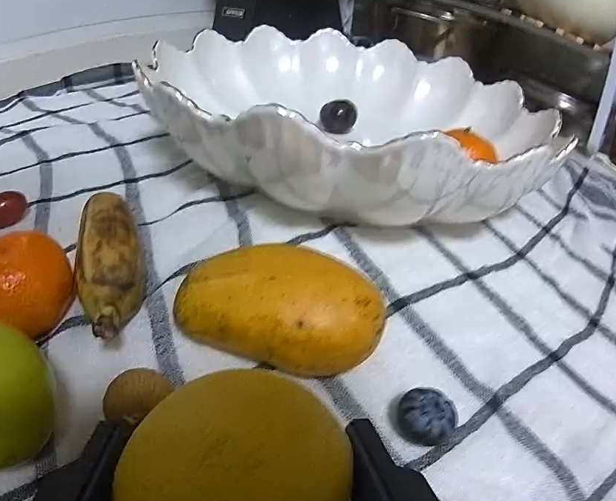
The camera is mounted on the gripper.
far object pixel (341,21) vs pixel (116,315) = pixel (341,21)
farther object (pixel (447,160) | pixel (70,358)) = pixel (447,160)
pixel (139,302) z-depth (cm) = 16.6
est. distance pixel (70,358) to pixel (447,160) (cm) = 16.7
pixel (370,308) camera range (cm) = 15.2
range to pixel (261,471) (cm) = 7.9
